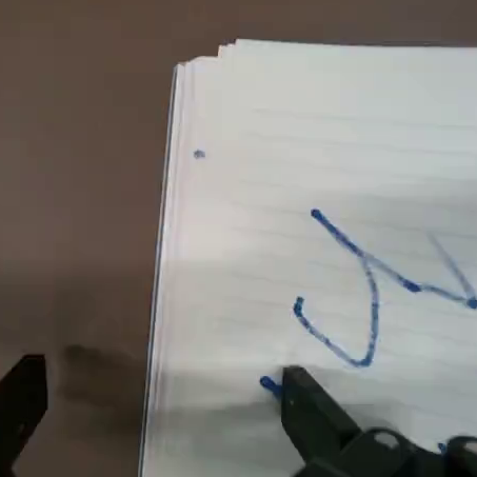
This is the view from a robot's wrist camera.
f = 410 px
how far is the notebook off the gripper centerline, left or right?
right 5.9 cm
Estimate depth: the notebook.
13.5 cm
